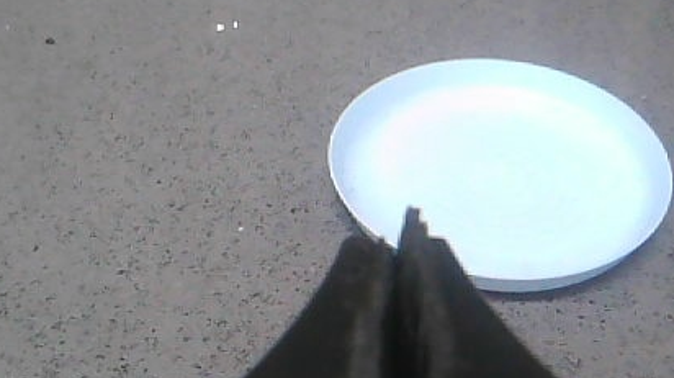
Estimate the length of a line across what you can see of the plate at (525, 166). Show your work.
Real size ≈ 18.0 cm
Edges: (355, 98), (645, 238)
Apparent size = √((645 - 355)² + (238 - 98)²) = 322 px
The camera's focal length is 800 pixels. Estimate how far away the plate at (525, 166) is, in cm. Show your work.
Depth = focal length · real size / apparent size = 800 · 18.0 / 322 = 44.7 cm
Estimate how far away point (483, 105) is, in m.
0.50
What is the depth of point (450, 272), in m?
0.11
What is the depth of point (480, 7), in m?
0.61
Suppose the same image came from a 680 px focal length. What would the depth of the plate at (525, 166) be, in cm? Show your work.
Depth = focal length · real size / apparent size = 680 · 18.0 / 322 = 38.0 cm
